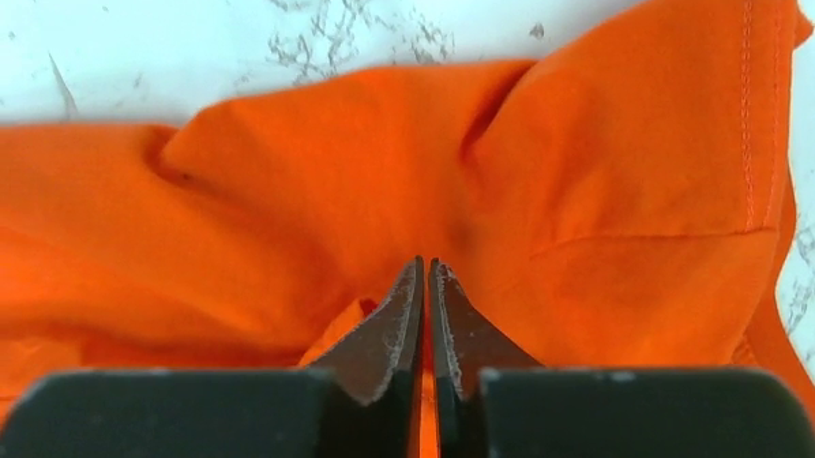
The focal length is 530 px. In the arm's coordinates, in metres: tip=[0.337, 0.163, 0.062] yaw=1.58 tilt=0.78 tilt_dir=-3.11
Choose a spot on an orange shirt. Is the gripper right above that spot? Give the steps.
Orange shirt: pixel (597, 186)
Going straight down, the gripper lands at: (430, 253)
Gap right in the image ≈ 0.053 m
Gap up in the image ≈ 0.025 m
Image right, in the arm's axes = (cos(yaw), sin(yaw)) = (cos(1.58), sin(1.58)) = (-0.009, 1.000)
Image up, in the arm's axes = (-sin(yaw), cos(yaw)) = (-1.000, -0.009)
Move = gap right · image right + gap up · image up = 0.053 · (-0.009, 1.000) + 0.025 · (-1.000, -0.009) = (-0.025, 0.053) m
Target = tip + move = (0.337, 0.163) + (-0.025, 0.053) = (0.312, 0.216) m
Distance to move = √((-0.025)² + 0.053²) = 0.059 m
Lined up (within 0.02 m)? 0.059 ≥ 0.02, so no
